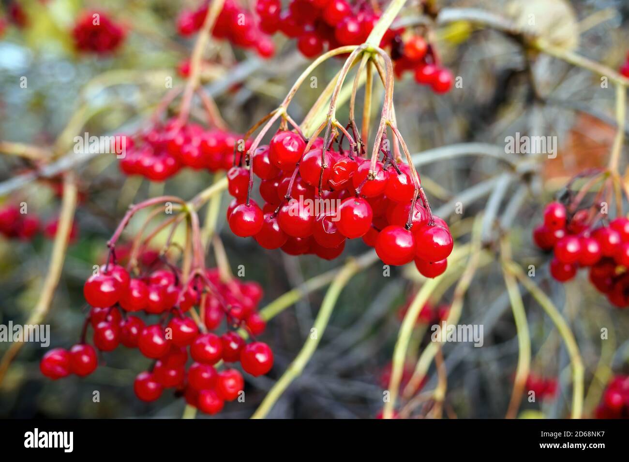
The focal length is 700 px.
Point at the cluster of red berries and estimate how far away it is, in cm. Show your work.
Location: (170, 334)
Edges: (50, 351), (268, 347)
Size in pixels = √((268 − 50)² + (351 − 347)²) = 218 px
Actual size ≈ 6.0 cm
Depth = focal length × actual size ÷ size in pixels = 700 × 6.0 ÷ 218 = 19.3 cm
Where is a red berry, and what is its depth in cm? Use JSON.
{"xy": [296, 219], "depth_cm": 15.3}
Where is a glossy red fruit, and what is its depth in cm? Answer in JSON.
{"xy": [354, 217], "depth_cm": 14.9}
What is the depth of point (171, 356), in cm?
19.6
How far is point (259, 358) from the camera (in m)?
0.19
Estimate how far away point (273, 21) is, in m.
0.21
